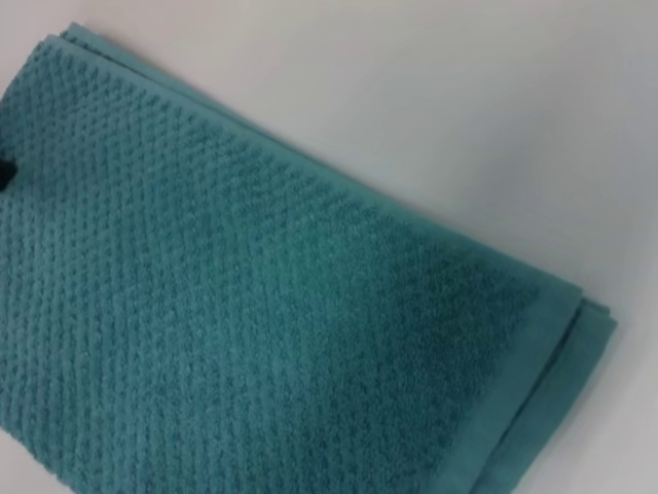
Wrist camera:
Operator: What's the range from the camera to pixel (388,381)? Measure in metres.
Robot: 0.248 metres from the camera.
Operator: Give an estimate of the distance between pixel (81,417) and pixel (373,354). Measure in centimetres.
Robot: They're about 12.5 centimetres apart.
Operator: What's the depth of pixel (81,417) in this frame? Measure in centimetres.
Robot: Roughly 26.9 centimetres.
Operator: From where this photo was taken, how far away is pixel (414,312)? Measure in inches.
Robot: Roughly 9.7 inches from the viewpoint.
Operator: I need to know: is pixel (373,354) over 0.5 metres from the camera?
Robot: No
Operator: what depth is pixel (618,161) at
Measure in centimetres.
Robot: The depth is 24.1 centimetres.
